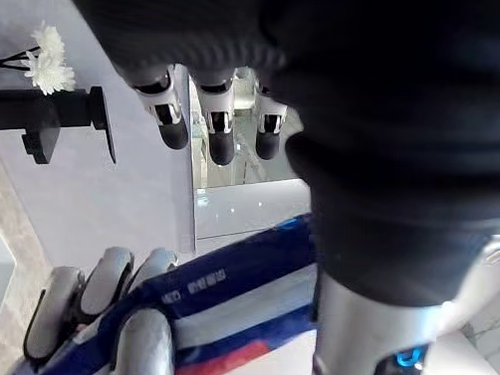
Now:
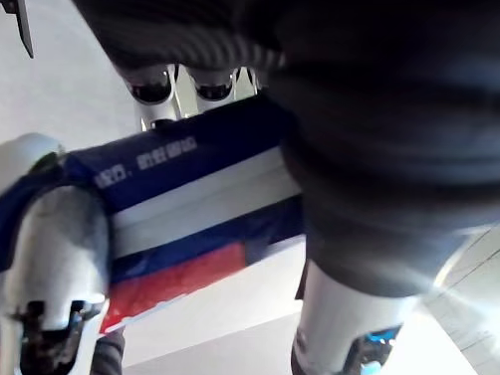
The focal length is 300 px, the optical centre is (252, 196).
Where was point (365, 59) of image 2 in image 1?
on the gripper
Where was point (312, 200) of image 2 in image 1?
on the gripper
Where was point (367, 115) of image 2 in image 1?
on the gripper
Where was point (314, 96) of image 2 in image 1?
on the gripper
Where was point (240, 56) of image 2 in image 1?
on the gripper
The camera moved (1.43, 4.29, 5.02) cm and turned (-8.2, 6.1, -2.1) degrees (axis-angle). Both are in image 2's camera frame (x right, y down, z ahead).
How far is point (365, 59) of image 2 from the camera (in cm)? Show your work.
Same point in image 1: it moves with the camera, so can't triangulate
Depth by eye ≈ 5.2 cm
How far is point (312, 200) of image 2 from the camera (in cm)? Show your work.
Same point in image 1: it moves with the camera, so can't triangulate
Depth by eye ≈ 6.6 cm
